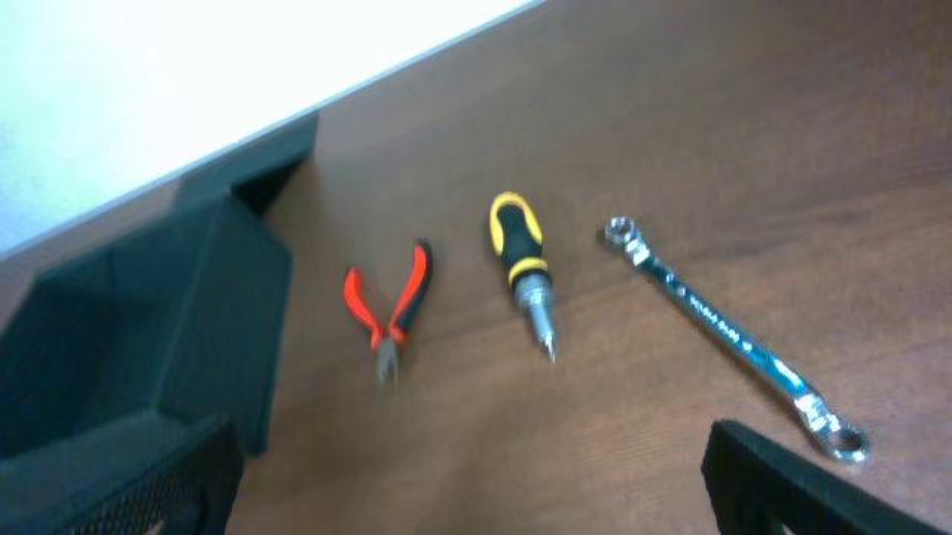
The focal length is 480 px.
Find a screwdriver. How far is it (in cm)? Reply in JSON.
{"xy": [513, 223], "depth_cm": 30.5}
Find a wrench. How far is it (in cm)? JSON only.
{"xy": [841, 439], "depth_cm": 19.6}
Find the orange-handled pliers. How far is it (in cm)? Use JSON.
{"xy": [388, 336], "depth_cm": 31.3}
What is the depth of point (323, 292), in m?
0.377
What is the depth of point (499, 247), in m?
0.305
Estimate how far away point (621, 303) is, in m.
0.275
